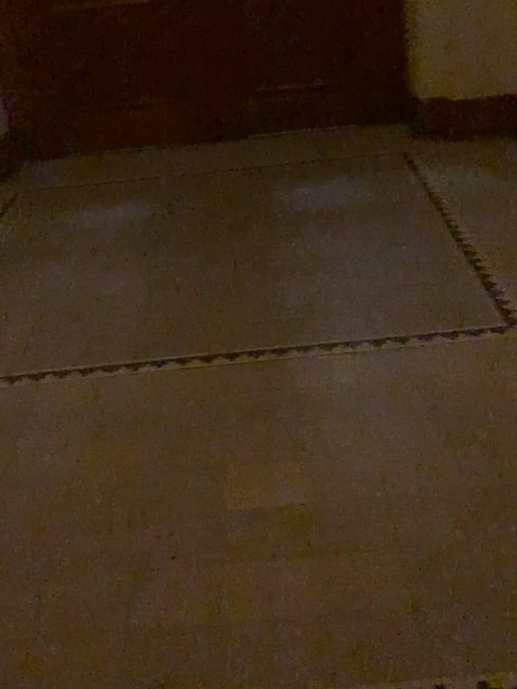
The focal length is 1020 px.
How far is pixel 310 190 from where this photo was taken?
16.0ft

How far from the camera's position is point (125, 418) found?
3.00 metres

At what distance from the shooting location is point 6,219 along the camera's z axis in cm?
494

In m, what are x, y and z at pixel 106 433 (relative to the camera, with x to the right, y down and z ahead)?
(-0.44, 0.25, 2.93)

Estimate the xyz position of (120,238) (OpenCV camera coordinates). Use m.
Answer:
(-0.62, -0.47, 4.49)

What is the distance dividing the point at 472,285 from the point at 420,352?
551 millimetres

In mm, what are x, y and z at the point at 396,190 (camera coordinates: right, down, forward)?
(650, -723, 4733)

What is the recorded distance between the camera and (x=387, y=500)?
2514mm

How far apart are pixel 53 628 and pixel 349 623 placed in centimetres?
62

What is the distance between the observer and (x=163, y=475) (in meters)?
2.70

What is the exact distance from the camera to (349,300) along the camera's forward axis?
3.62 meters

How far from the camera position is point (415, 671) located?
1990mm

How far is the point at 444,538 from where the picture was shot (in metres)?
2.36

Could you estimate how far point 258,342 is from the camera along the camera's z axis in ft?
11.1
